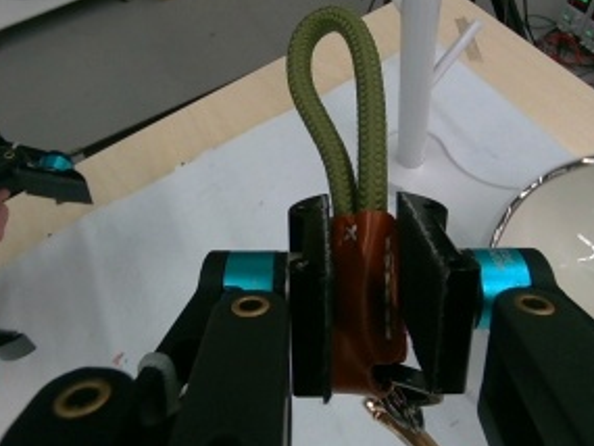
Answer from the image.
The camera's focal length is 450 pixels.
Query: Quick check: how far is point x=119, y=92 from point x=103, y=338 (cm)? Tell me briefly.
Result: The distance from point x=119, y=92 to point x=103, y=338 is 121.7 cm.
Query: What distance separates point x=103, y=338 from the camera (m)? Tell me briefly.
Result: In this image, the depth of point x=103, y=338 is roughly 0.329 m.
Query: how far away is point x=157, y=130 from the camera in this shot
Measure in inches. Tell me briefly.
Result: From where the picture was taken, point x=157, y=130 is about 17.6 in away.
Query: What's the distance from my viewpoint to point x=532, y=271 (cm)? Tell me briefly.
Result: Point x=532, y=271 has a depth from the camera of 7.7 cm.
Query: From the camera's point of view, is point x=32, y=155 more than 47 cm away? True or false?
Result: False.
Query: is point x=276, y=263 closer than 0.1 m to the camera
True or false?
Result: True.
